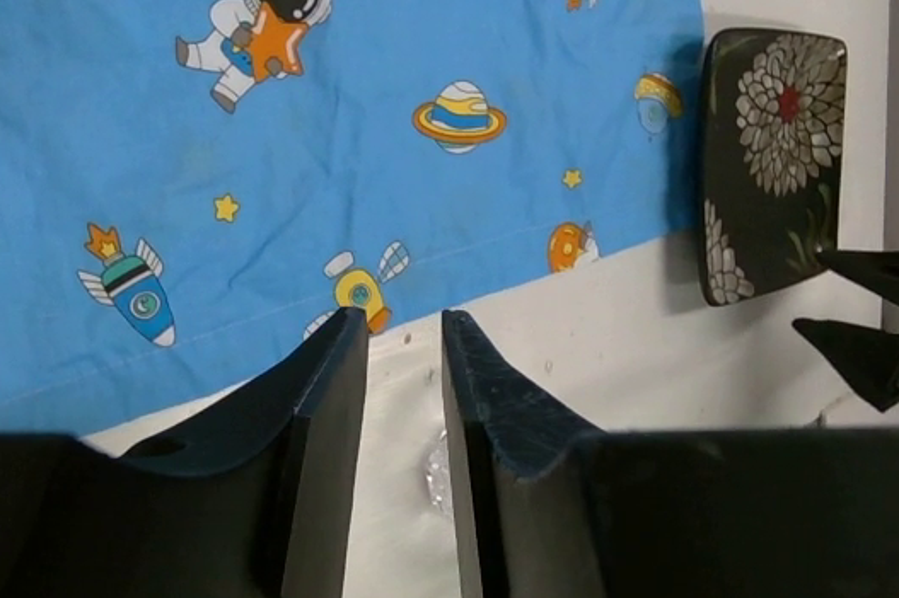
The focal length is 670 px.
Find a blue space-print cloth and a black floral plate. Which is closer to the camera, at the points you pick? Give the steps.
Blue space-print cloth: at (219, 86), depth: about 28.0 cm
Black floral plate: at (771, 84), depth: about 49.7 cm
Comparison: 28.0 < 49.7
Closer: blue space-print cloth
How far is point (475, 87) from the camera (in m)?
0.36
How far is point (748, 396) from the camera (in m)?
0.56
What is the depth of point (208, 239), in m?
0.28
